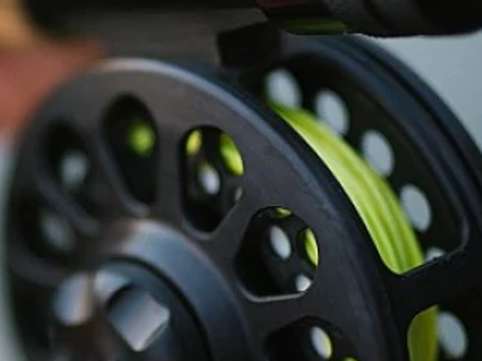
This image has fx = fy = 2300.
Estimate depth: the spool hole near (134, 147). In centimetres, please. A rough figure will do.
33 centimetres
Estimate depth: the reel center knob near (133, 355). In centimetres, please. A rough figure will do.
31 centimetres
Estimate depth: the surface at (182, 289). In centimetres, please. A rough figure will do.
31 centimetres
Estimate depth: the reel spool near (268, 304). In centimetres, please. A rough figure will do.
31 centimetres
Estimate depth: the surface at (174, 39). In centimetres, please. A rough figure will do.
33 centimetres
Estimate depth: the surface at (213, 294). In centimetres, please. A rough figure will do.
31 centimetres
